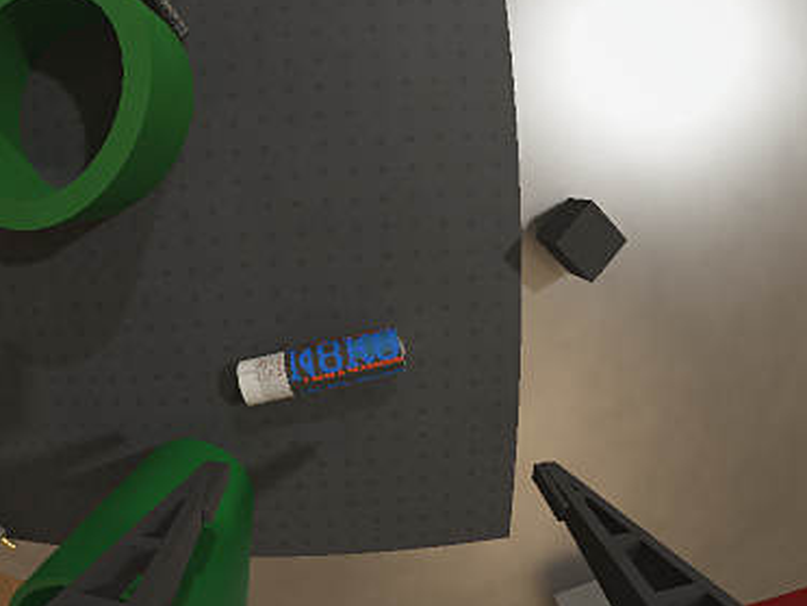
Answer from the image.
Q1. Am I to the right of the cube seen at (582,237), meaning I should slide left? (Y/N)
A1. N

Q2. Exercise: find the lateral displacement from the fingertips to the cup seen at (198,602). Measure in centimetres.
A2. Left: 5.3 cm

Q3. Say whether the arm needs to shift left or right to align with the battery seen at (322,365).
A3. Left

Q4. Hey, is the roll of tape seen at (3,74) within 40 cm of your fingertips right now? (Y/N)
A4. Y

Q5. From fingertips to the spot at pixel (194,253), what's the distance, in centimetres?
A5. 12.4 cm

